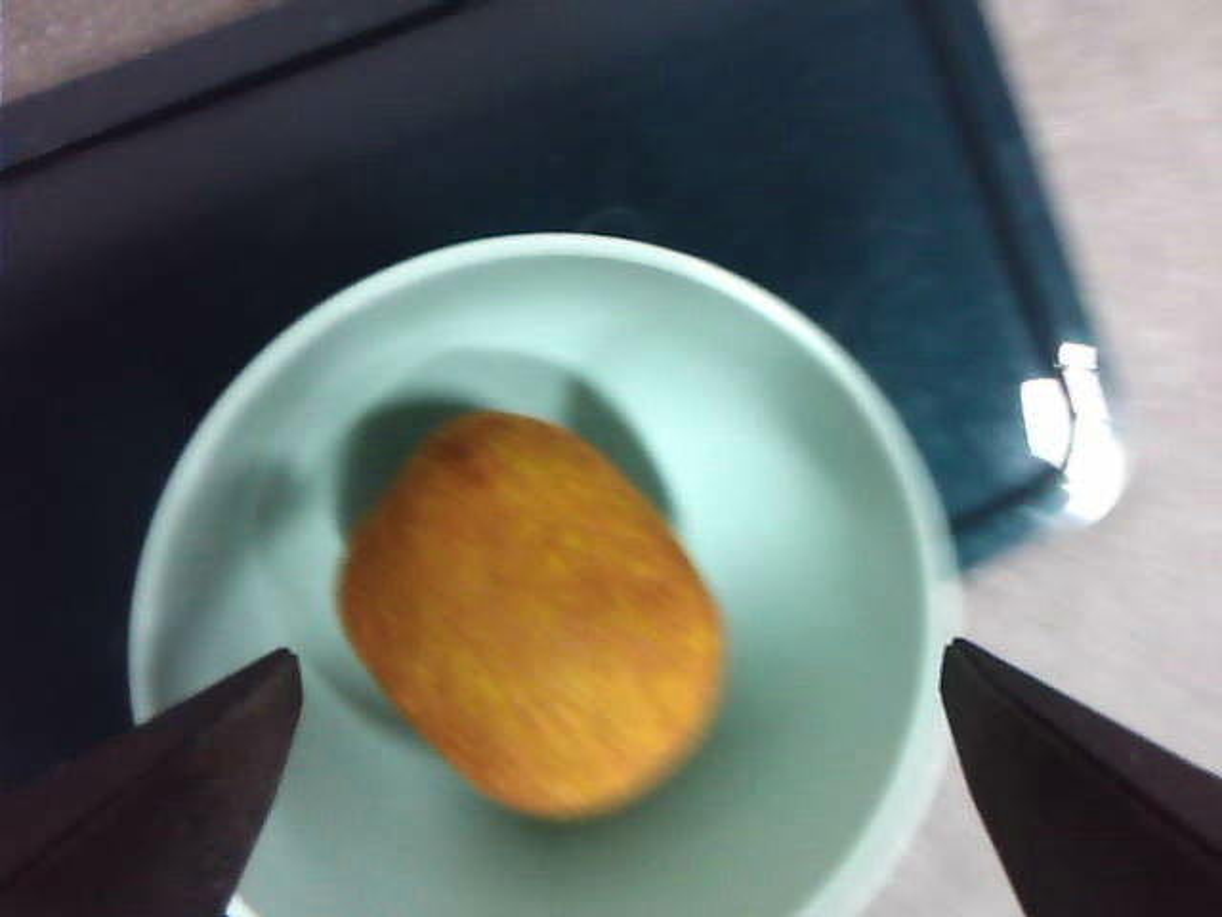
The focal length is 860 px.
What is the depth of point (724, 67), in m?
0.19
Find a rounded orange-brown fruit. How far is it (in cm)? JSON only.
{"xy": [529, 612], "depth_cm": 14.1}
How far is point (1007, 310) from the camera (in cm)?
20.4
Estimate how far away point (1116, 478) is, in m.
0.22
